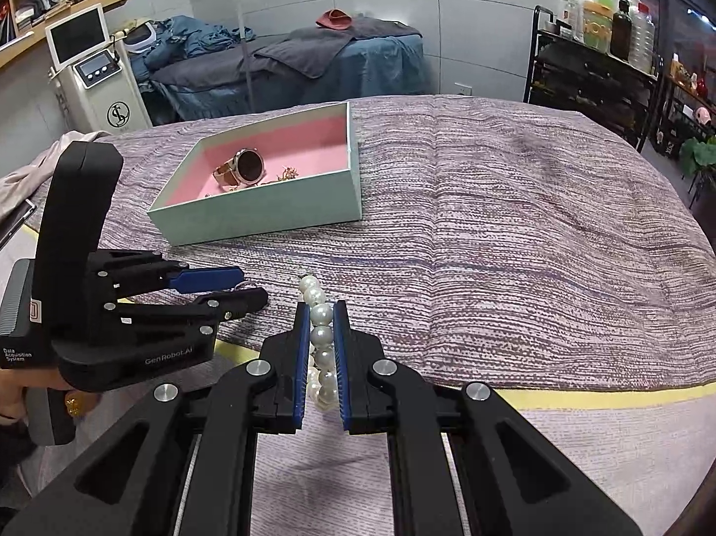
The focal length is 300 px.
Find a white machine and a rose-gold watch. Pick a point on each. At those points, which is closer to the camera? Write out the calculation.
White machine: pixel (97, 93), depth ≈ 105.9 cm
Rose-gold watch: pixel (245, 168), depth ≈ 31.8 cm
Compare the depths: 31.8 < 105.9
Closer: rose-gold watch
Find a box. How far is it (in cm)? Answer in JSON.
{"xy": [313, 141], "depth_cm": 35.3}
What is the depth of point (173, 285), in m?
0.186
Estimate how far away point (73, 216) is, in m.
0.085
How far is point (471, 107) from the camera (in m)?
0.359
